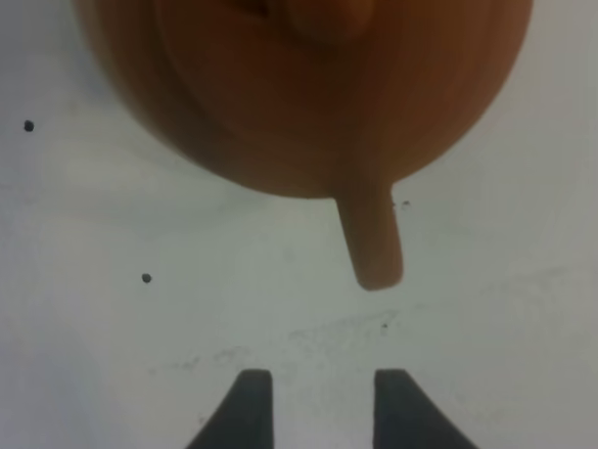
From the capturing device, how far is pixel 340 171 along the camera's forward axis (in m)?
0.12

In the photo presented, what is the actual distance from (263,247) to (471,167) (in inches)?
2.81

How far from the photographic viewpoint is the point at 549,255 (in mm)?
211

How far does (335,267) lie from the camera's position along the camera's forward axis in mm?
205

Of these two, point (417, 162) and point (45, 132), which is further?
point (45, 132)

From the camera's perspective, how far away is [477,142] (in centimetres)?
19.4

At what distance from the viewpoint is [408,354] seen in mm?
221

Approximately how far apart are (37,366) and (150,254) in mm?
58

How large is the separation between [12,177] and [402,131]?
12.5 cm

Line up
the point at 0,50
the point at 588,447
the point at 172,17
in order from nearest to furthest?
the point at 172,17
the point at 0,50
the point at 588,447

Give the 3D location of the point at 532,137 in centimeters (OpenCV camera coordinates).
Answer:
(7.3, -2.7, 19.5)

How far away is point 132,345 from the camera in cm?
21.2

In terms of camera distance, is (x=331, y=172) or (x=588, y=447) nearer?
(x=331, y=172)

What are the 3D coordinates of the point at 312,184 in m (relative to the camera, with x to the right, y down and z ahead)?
(0.003, -0.008, 0.124)

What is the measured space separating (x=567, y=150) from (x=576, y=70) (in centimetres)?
2.5

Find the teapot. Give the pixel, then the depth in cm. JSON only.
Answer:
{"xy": [307, 78], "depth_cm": 10.7}

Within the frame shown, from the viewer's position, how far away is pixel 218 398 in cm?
22.2

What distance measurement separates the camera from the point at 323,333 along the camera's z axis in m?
0.21
